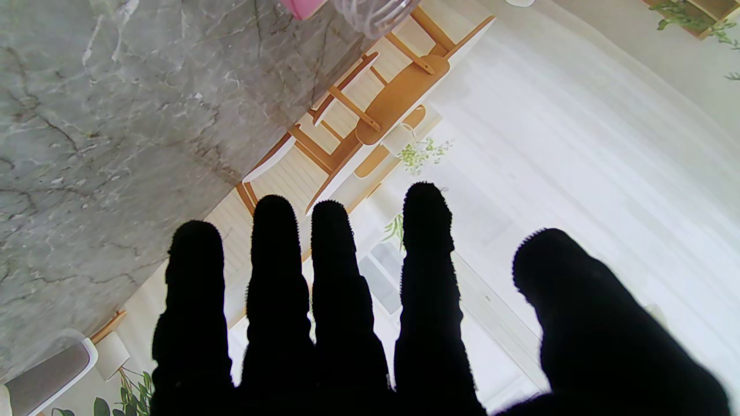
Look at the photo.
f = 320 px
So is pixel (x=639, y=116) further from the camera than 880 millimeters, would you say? no
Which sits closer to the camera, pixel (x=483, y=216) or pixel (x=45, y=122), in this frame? pixel (x=45, y=122)
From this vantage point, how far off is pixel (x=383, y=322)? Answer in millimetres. approximately 489 millimeters
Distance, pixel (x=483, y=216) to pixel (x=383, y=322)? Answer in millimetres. approximately 219 millimeters
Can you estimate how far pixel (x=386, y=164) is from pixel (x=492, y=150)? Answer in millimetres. approximately 156 millimeters
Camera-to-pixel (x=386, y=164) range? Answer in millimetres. approximately 496 millimeters
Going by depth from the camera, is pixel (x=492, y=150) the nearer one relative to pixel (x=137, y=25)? no
